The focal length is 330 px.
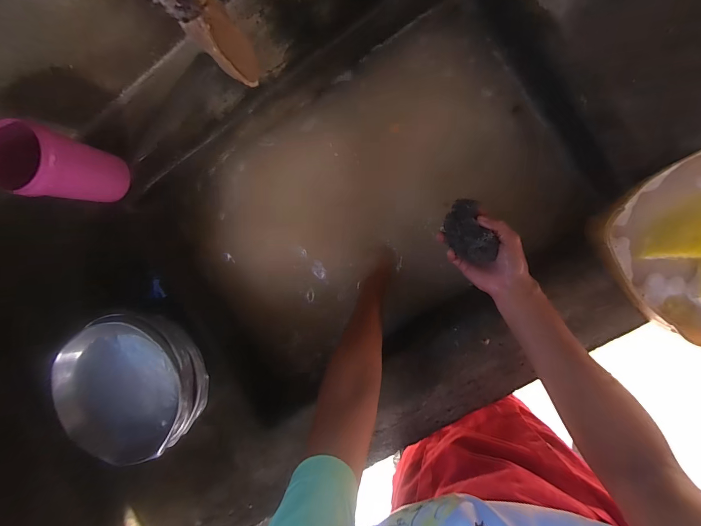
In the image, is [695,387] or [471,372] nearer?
[471,372]

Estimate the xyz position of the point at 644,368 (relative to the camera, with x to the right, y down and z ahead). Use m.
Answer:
(1.283, 0.458, 1.459)

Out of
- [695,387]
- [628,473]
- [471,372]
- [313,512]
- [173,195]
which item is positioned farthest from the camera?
[695,387]

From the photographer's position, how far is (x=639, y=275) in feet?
1.29

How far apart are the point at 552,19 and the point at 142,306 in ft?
2.52

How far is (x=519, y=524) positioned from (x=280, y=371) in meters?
0.41

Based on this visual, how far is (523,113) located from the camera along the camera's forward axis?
51.6 centimetres

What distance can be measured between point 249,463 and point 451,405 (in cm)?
34.2

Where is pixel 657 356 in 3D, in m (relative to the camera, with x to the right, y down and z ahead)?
(1.316, 0.401, 1.431)

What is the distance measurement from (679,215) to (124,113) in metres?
0.77

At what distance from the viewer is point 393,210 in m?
0.64

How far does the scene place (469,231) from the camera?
1.452 feet

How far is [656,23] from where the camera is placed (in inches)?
16.51

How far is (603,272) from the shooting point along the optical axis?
1.462ft

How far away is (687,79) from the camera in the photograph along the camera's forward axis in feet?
1.38

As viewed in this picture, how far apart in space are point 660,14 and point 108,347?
870mm

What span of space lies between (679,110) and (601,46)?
12.9 cm

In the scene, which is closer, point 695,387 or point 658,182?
point 658,182

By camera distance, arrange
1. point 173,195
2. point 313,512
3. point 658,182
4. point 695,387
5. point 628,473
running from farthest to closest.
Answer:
point 695,387, point 173,195, point 658,182, point 628,473, point 313,512

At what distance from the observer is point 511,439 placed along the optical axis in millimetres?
538

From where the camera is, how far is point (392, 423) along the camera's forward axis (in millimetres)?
514

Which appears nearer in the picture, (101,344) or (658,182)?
(658,182)

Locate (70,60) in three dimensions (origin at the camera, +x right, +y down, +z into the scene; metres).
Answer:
(-0.365, -0.264, 0.436)
